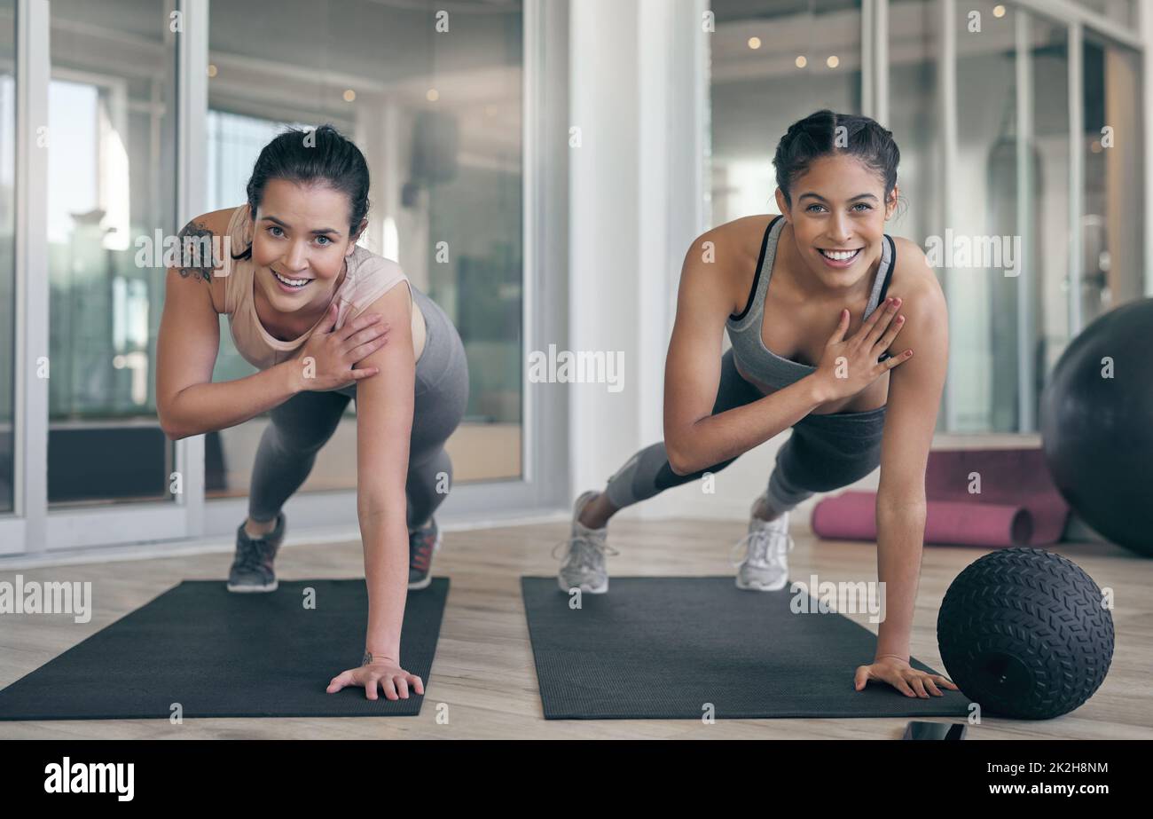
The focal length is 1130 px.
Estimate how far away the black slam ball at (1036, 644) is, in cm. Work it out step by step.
Edge pixels: (937, 634), (1115, 634)
True size ≈ 23.8 cm
Apparent size = 1115 - 937 = 178 px
Distance from the camera = focal length · true size / apparent size = 1130 · 23.8 / 178 = 151.1 cm
